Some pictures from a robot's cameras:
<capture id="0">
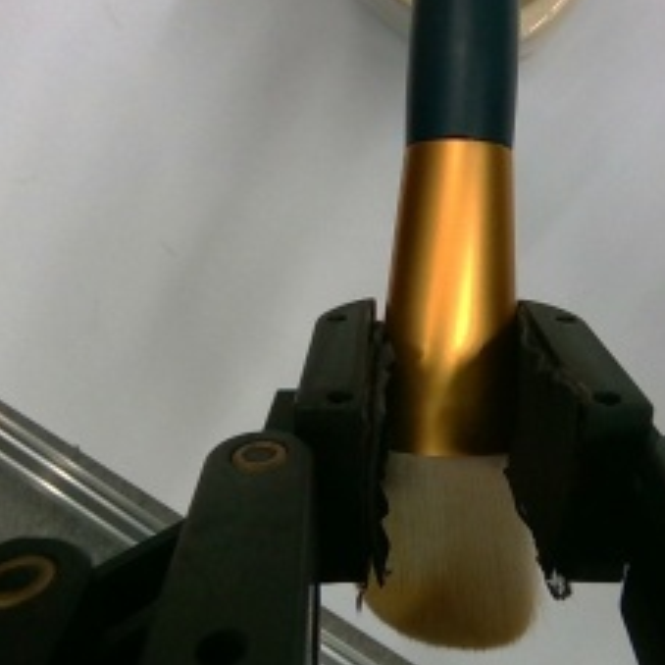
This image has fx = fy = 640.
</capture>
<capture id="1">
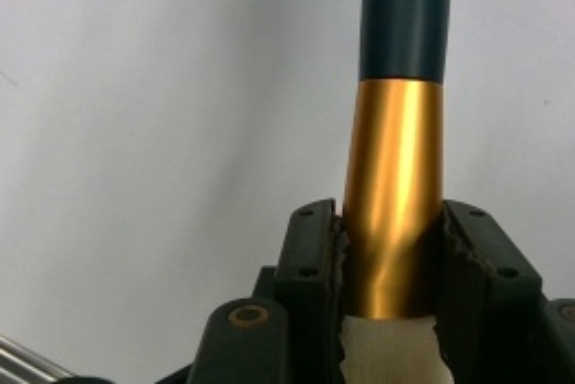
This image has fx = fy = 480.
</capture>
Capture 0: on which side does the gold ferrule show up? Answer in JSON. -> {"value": "right"}
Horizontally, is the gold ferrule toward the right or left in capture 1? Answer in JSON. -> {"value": "right"}
